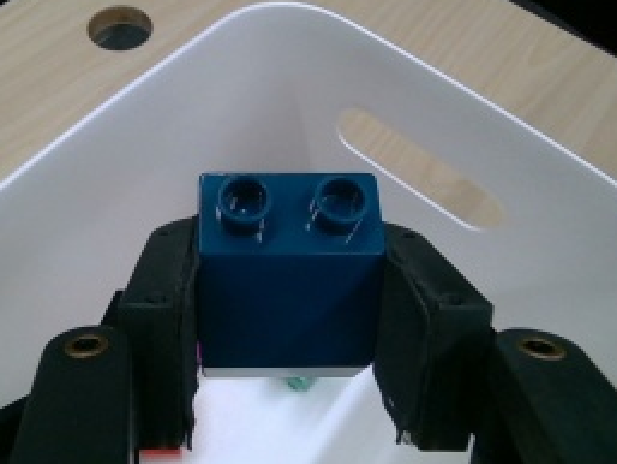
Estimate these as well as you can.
excess range of the spot at 315,390 relative to the spot at 541,289 (meters):
0.046
excess range of the spot at 536,39 relative to the dark blue brick @ 289,275 (meters):
0.364
excess range of the spot at 354,97 relative to the spot at 438,352 (meters):
0.154
excess range of the spot at 243,138 relative to the spot at 212,280 (meters):
0.171
estimated 3D distance, the dark blue brick @ 289,275 to the spot at 243,138 (meters):
0.181
range the spot at 315,390 to the spot at 212,280 (meters):
0.208
